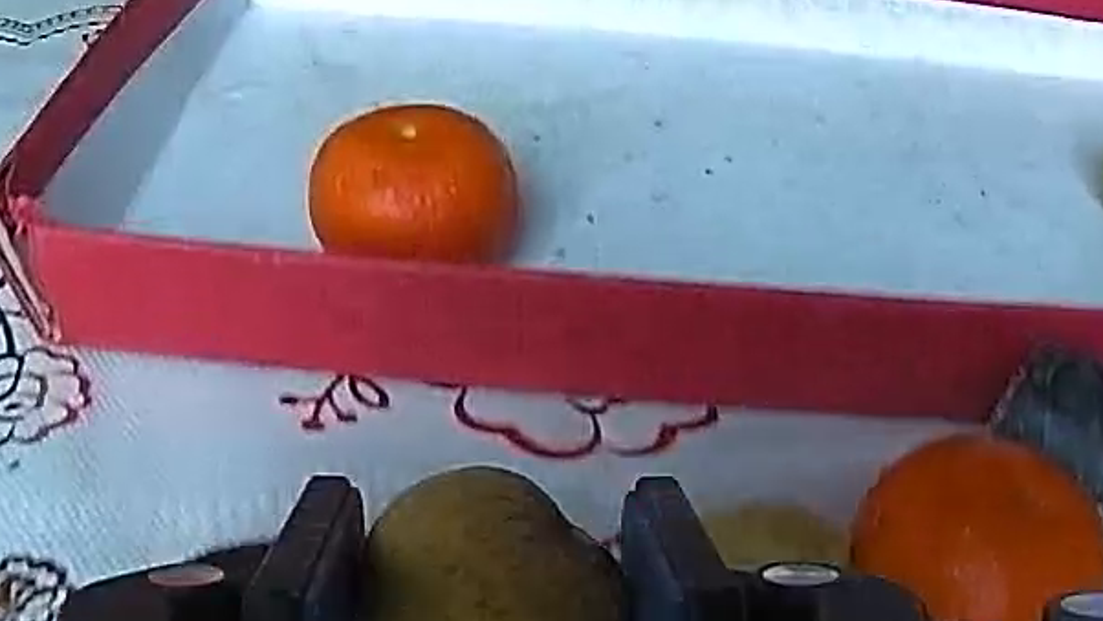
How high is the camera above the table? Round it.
About 17 cm

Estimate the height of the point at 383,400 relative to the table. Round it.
About 0 cm

